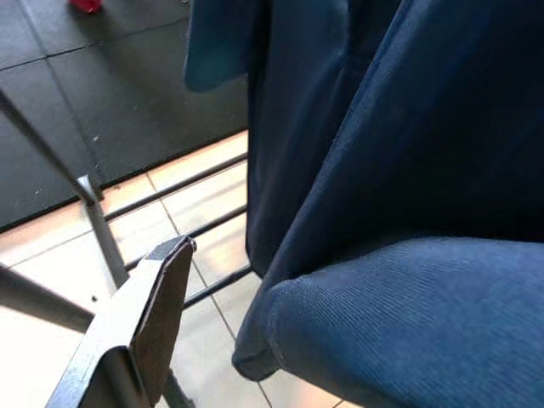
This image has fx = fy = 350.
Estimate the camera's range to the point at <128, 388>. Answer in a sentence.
The range from the camera to the point at <128, 388> is 6.9 centimeters.
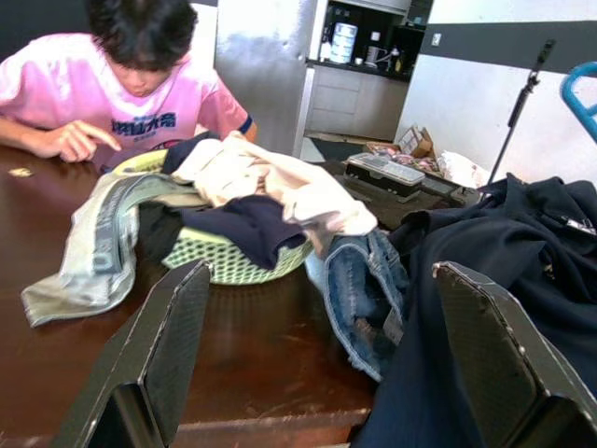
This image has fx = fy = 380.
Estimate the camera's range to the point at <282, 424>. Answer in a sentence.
The range from the camera to the point at <282, 424> is 28.3 centimeters.
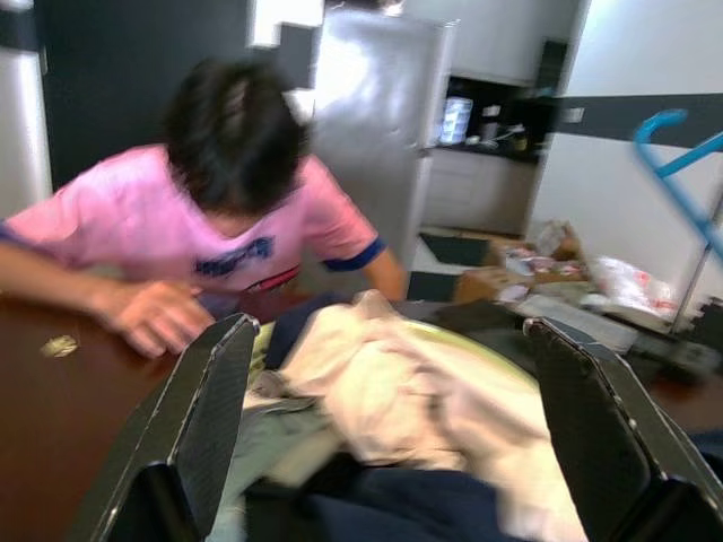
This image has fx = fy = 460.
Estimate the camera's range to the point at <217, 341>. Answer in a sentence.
The range from the camera to the point at <217, 341> is 9.1 centimeters.
